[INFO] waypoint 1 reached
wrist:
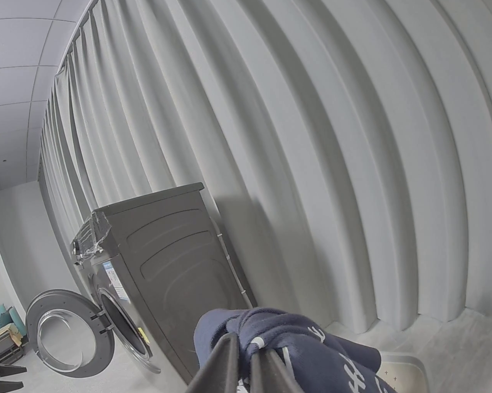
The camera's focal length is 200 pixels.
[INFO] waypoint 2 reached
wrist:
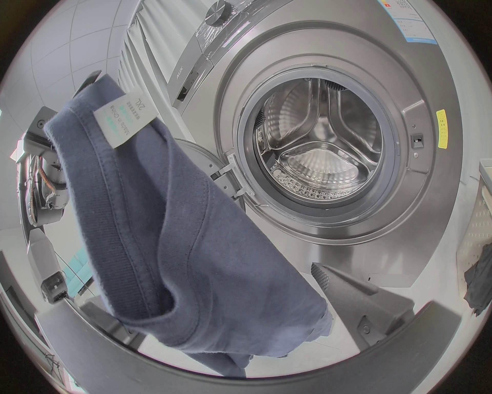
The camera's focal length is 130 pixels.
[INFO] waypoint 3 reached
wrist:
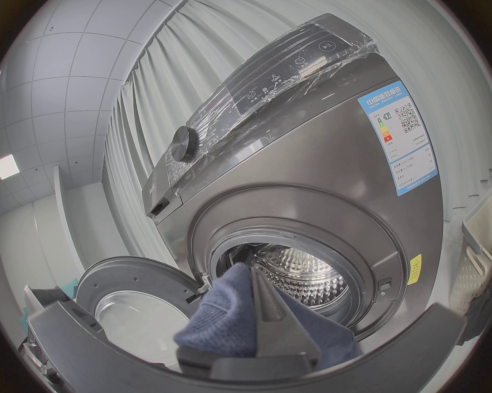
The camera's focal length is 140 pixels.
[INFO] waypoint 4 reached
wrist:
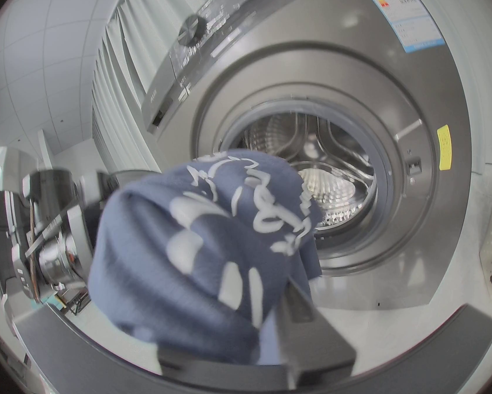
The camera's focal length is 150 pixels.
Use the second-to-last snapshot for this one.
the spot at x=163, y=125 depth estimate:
39.3 in
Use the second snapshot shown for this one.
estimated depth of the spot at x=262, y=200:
15.5 in
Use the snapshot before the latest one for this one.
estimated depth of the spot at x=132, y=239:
72.0 in
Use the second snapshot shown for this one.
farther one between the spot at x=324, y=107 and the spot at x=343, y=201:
the spot at x=324, y=107
